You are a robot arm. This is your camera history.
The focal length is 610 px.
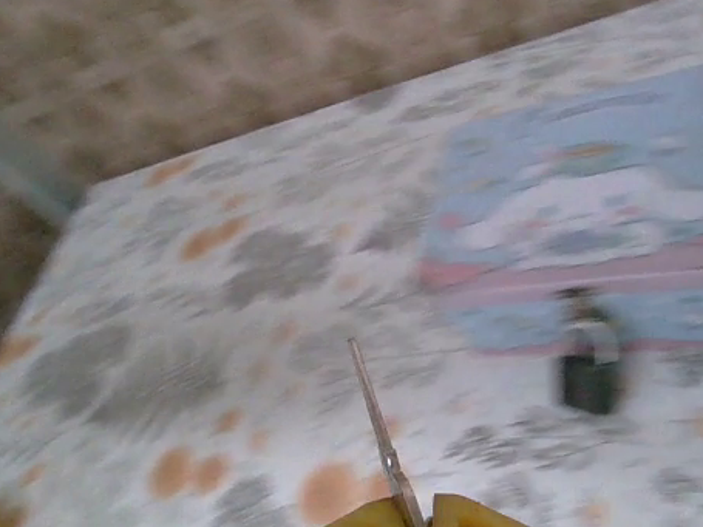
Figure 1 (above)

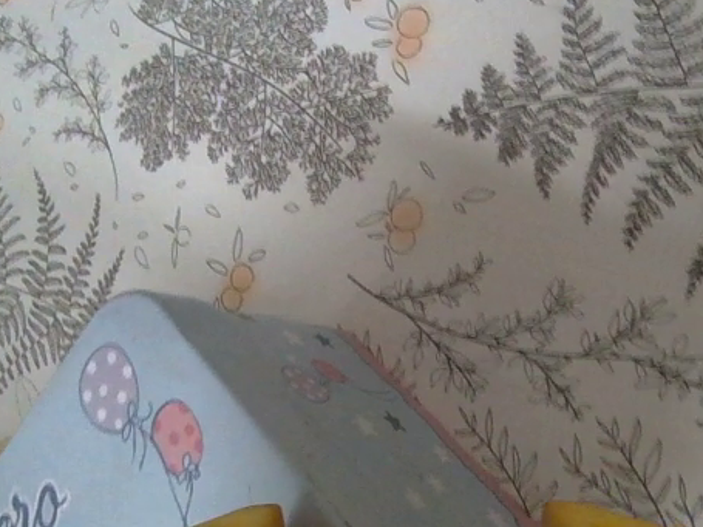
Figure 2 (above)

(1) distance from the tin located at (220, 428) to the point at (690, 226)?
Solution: 0.115 m
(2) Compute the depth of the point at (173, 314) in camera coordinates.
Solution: 0.114 m
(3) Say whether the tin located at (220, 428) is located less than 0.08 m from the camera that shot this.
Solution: No
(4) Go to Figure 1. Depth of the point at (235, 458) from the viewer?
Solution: 0.426 m
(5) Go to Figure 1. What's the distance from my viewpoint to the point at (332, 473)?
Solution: 0.374 m
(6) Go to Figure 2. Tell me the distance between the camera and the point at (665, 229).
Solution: 0.141 m
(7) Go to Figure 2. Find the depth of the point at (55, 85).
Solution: 0.274 m
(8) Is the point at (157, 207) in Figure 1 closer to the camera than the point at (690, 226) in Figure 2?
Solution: No
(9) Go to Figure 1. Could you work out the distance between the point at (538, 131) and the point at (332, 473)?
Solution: 0.241 m
